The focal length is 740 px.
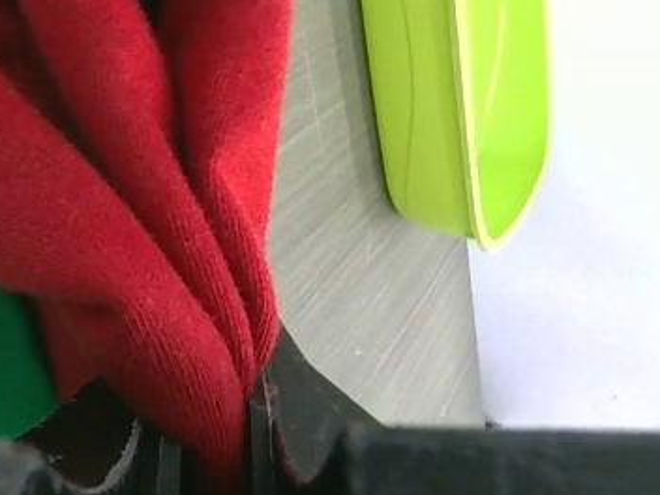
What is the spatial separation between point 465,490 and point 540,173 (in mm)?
710

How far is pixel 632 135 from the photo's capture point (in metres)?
0.744

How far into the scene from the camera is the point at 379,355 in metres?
0.605

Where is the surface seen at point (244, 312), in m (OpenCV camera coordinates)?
(-0.012, 0.009, 0.101)

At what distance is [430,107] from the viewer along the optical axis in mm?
526

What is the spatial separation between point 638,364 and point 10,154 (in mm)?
848

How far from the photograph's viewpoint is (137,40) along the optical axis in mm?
97

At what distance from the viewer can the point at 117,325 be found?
3.44 inches

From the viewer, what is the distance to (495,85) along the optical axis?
29.94 inches

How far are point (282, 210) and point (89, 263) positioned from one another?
36.5cm

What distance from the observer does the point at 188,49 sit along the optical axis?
0.338ft

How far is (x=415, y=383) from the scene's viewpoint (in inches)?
26.99

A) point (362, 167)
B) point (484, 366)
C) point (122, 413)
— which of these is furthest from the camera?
point (484, 366)

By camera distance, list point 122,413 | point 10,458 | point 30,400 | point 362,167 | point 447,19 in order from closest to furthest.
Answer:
point 10,458 → point 122,413 → point 30,400 → point 447,19 → point 362,167

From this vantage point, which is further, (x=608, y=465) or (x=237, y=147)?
(x=237, y=147)

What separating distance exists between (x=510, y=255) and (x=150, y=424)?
0.797 m

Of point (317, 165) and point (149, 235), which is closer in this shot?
point (149, 235)

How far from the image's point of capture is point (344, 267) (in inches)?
21.06

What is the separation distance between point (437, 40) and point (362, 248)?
0.160 metres

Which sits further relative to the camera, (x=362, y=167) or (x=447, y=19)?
(x=362, y=167)

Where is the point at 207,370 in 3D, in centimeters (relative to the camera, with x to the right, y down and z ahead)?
(-1.5, 1.5, 8.9)

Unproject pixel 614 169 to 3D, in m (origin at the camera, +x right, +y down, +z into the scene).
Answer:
(0.277, -0.078, 0.764)

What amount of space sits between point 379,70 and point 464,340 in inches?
14.48
